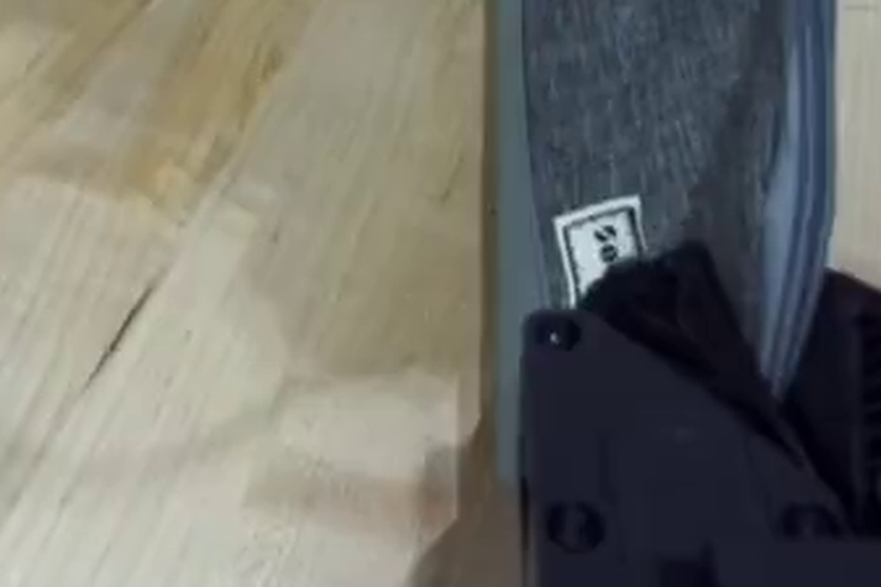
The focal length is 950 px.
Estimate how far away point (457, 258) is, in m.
0.27
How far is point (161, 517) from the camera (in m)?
0.21
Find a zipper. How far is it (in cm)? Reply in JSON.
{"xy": [801, 11], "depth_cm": 18.5}
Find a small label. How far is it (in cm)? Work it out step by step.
Position in the image: (593, 250)
Edge pixels: (562, 257), (641, 240)
Apparent size = √((641 - 562)² + (257 - 240)²) = 81 px
True size ≈ 1.7 cm
Depth = focal length × true size / apparent size = 950 × 1.7 / 81 = 19.9 cm
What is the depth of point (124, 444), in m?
0.22
